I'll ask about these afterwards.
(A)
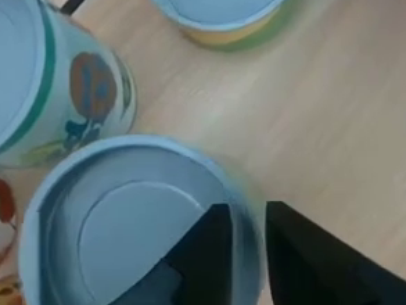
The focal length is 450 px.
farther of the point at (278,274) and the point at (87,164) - The point at (87,164)
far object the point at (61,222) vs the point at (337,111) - The point at (337,111)
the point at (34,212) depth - 11 centimetres
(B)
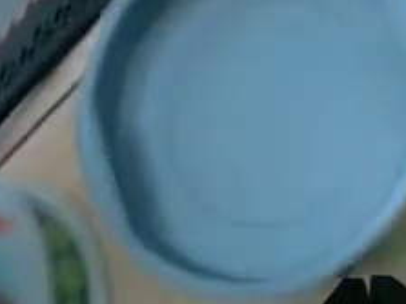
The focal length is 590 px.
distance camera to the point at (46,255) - 13 centimetres
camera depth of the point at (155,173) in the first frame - 12 centimetres
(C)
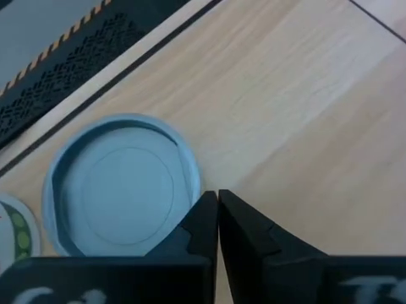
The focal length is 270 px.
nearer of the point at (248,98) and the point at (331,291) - The point at (331,291)
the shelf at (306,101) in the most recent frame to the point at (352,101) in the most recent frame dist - 2 centimetres
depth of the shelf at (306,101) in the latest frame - 14 centimetres
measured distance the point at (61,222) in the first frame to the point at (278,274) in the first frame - 6 centimetres
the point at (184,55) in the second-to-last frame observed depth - 12 centimetres
